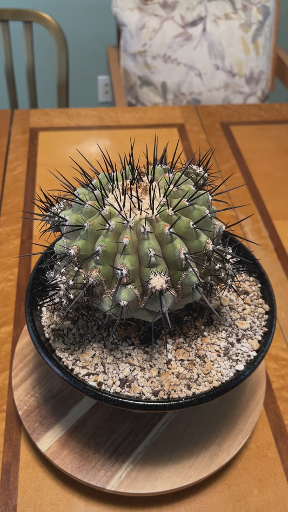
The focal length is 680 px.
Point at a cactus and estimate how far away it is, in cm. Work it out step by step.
Position in the image: (135, 237)
Endpoints: (54, 251), (221, 224)
Apparent size = √((221 − 54)² + (251 − 224)²) = 169 px
Physical size ≈ 17.4 cm
Distance = focal length × physical size / apparent size = 680 × 17.4 / 169 = 70.0 cm
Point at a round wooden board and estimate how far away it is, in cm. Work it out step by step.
Position in the image: (129, 433)
Endpoints: (21, 416), (239, 446)
Apparent size = √((239 − 21)² + (446 − 416)²) = 220 px
Physical size ≈ 25.1 cm
Distance = focal length × physical size / apparent size = 680 × 25.1 / 220 = 77.6 cm
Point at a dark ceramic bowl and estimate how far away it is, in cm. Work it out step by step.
Position in the image: (148, 403)
Endpoints: (35, 347), (271, 336)
Apparent size = √((271 − 35)² + (347 − 336)²) = 236 px
Physical size ≈ 25.4 cm
Distance = focal length × physical size / apparent size = 680 × 25.4 / 236 = 73.2 cm
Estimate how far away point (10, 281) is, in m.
0.96
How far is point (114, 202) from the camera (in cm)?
70.8
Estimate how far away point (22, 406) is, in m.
0.79
